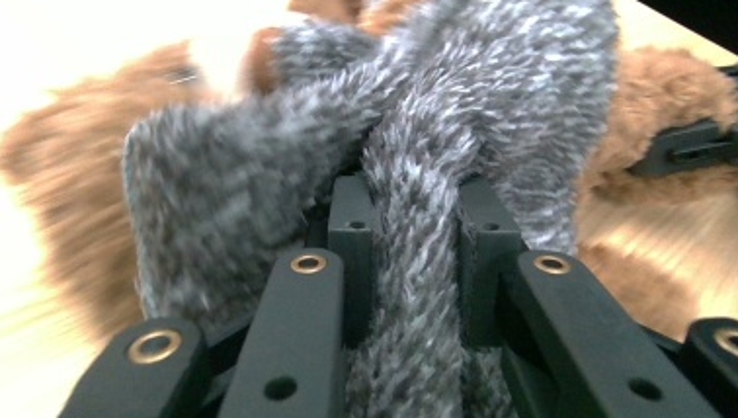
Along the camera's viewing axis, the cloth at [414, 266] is 8.4 centimetres out.
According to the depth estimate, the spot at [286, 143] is 9.2 centimetres from the camera.
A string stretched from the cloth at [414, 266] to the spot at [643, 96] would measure 17.0 centimetres.
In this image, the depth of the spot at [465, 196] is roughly 9.1 centimetres.
